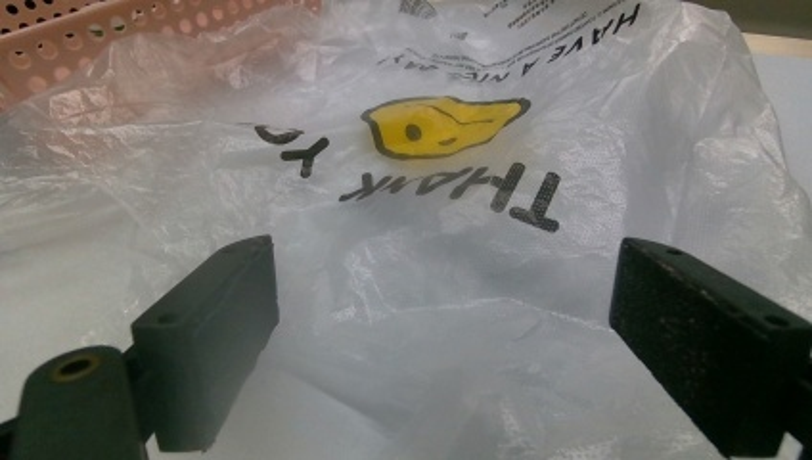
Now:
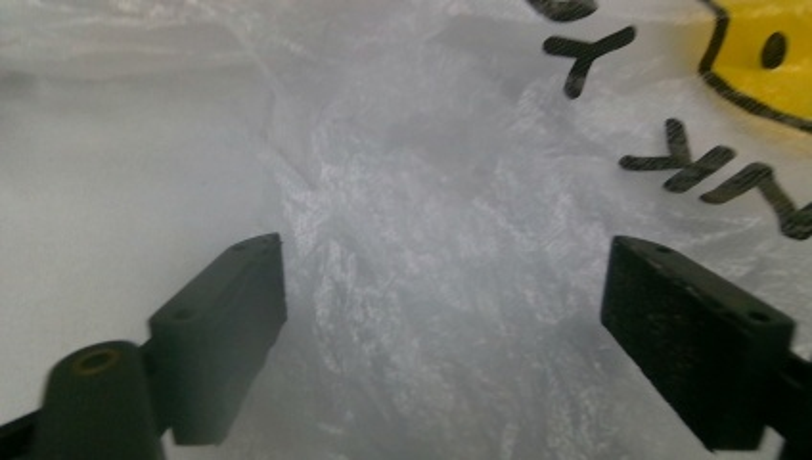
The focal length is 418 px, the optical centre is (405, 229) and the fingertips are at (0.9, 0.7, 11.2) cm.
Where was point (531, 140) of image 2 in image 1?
[289, 203]
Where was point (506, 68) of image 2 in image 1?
[264, 171]
